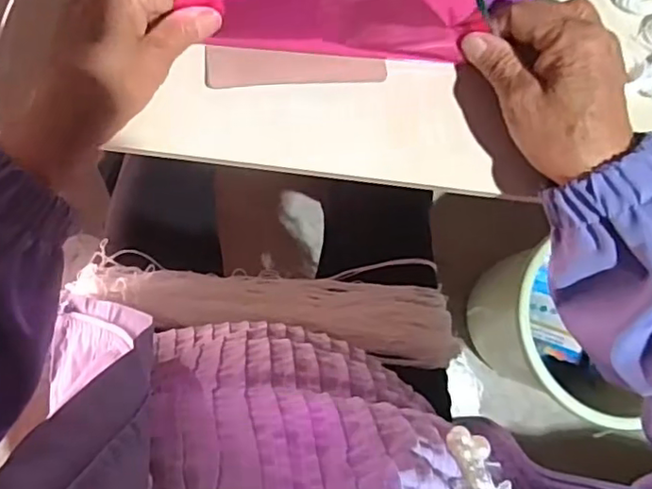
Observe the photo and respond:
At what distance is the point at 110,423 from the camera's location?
0.220m

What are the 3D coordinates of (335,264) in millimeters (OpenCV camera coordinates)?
(8, 23, 716)

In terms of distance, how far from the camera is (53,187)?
28.9 cm

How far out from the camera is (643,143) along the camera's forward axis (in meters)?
0.352

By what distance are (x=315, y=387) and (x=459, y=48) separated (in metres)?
0.229

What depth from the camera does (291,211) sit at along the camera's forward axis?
3.869ft

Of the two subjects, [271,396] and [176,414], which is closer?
[176,414]

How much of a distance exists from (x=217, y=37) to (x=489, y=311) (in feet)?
3.057

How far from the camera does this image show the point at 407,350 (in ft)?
2.019

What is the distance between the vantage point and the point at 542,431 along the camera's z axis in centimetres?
118.0

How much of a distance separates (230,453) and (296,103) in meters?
0.226

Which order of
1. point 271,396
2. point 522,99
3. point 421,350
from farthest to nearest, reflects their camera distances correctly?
point 421,350 → point 522,99 → point 271,396

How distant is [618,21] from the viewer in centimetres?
42.8

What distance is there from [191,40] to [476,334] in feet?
3.260

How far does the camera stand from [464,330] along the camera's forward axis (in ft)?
4.006

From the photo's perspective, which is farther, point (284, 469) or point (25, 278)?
point (25, 278)

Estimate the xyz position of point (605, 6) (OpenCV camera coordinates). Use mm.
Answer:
(186, -163, 427)

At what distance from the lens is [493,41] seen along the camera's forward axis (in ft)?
1.227

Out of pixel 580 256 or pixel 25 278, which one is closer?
pixel 25 278

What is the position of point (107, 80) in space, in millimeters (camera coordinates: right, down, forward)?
(-113, -85, 292)

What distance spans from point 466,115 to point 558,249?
0.332ft

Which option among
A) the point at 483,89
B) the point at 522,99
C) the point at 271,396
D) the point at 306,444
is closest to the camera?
the point at 306,444

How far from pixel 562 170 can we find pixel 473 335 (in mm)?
901
